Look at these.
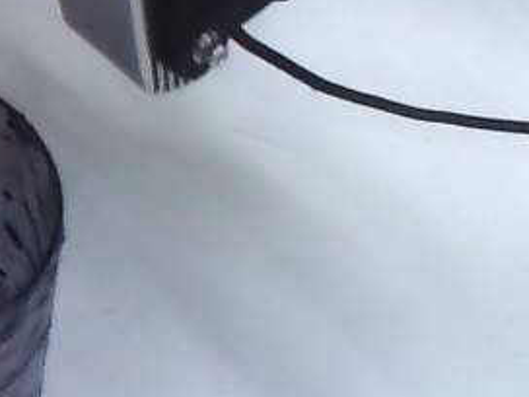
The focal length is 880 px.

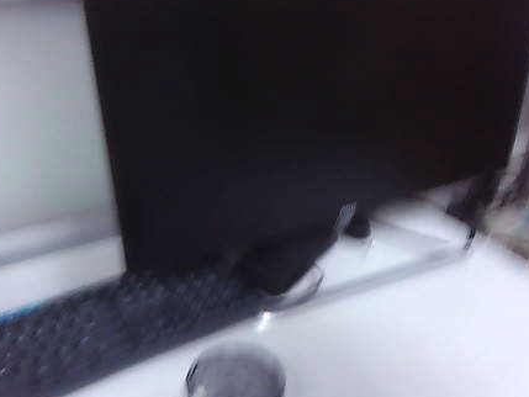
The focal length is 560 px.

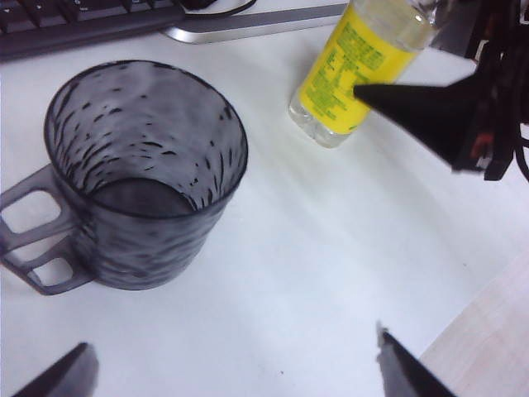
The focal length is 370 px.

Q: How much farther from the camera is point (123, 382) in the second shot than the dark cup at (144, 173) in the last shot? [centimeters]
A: 31.5 cm
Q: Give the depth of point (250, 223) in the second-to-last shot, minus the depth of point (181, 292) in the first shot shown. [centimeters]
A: 32.4 cm
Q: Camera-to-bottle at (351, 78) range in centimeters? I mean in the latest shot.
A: 25.9 cm
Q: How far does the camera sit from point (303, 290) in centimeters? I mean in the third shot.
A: 24.8 cm
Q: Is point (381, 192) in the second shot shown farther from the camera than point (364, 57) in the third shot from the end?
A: yes
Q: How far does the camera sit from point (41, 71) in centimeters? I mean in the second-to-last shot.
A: 54.6 cm
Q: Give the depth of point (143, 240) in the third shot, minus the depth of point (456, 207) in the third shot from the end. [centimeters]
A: -19.9 cm
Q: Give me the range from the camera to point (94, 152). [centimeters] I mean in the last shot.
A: 20.0 cm
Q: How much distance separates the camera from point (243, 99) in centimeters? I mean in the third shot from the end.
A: 35.7 cm
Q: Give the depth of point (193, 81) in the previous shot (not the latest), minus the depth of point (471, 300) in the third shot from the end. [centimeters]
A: 18.7 cm
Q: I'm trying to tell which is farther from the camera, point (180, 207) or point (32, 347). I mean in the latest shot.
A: point (180, 207)
